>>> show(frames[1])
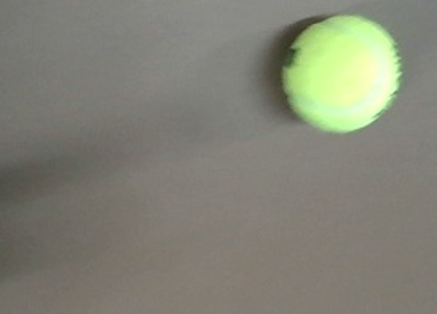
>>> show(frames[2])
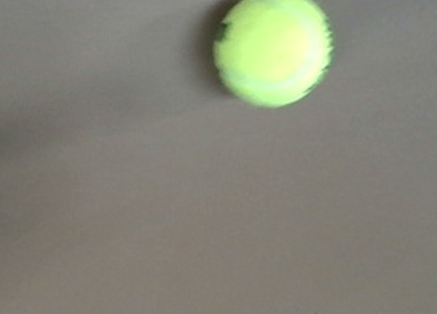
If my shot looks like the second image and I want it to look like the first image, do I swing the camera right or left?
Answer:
Left.
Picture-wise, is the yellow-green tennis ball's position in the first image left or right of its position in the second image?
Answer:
Right.
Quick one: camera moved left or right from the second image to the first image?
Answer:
Left.
